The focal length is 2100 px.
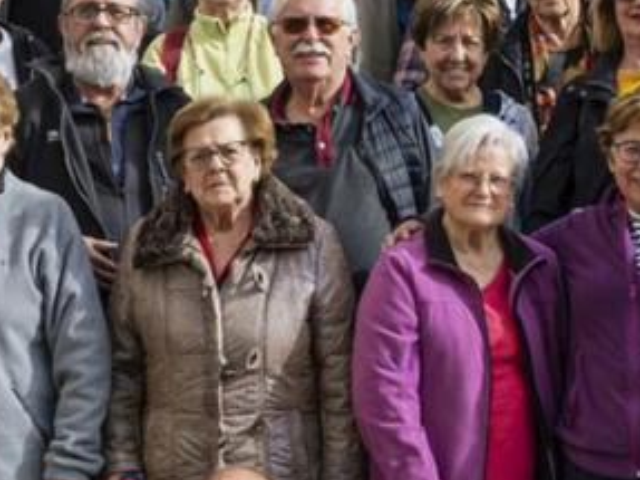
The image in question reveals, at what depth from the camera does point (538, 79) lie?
564cm

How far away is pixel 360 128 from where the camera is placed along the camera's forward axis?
509 centimetres

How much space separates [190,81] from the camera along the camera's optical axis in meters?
5.58

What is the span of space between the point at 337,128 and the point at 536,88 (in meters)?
0.78

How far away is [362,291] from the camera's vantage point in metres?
4.72

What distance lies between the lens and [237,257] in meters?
4.63

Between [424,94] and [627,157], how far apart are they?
0.96 metres

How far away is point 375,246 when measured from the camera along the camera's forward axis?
4973mm

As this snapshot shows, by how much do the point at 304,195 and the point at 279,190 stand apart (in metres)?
0.33

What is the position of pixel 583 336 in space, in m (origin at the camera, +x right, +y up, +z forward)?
(0.57, -0.21, 4.54)

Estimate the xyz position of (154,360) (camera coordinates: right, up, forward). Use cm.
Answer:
(-37, -27, 466)

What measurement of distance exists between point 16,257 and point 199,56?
1.15m

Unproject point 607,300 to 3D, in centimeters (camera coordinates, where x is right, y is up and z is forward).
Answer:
(61, -13, 450)

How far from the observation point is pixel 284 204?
4.66 meters

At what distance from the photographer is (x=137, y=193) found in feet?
17.2

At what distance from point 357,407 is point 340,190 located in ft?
2.22

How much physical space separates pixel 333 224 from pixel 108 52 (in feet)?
2.42

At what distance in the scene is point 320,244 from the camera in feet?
15.4
